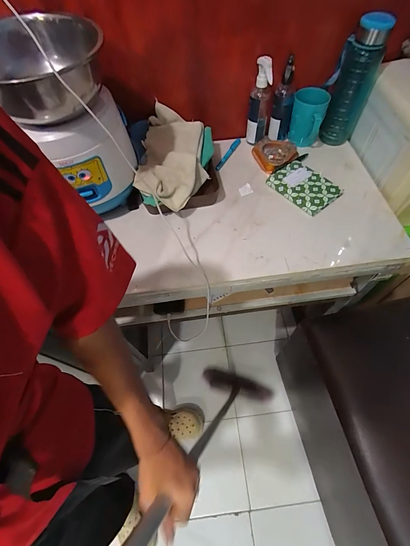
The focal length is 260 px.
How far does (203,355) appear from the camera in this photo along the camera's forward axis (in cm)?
117.6

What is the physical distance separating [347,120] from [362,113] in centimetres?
4.0

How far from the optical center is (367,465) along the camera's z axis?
0.541 metres

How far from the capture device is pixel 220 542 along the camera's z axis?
856 millimetres

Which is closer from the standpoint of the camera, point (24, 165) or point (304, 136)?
point (24, 165)

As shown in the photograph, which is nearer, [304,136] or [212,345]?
[304,136]

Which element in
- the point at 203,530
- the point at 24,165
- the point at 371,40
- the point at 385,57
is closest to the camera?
the point at 24,165

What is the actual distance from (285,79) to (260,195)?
0.851 feet

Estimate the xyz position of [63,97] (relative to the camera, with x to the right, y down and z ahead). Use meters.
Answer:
(-0.230, -0.284, 0.442)

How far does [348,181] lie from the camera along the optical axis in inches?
24.75

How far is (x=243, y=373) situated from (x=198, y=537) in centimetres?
59.4

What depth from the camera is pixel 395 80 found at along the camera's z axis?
0.594m

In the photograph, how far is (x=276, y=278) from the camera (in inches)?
21.07

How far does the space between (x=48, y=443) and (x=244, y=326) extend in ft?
3.223

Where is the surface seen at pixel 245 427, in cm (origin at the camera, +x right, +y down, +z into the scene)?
(17.0, 64.1, 104.5)

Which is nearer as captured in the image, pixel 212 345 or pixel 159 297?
pixel 159 297

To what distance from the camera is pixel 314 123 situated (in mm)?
648

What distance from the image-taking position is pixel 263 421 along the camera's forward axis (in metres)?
1.042

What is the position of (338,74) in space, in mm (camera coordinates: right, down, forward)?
(318, -470, 634)

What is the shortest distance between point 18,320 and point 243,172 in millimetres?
623

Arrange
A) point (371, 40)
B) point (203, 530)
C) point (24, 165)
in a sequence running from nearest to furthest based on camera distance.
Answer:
point (24, 165) < point (371, 40) < point (203, 530)

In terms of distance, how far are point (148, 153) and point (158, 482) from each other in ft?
2.131

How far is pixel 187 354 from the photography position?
1.182 meters
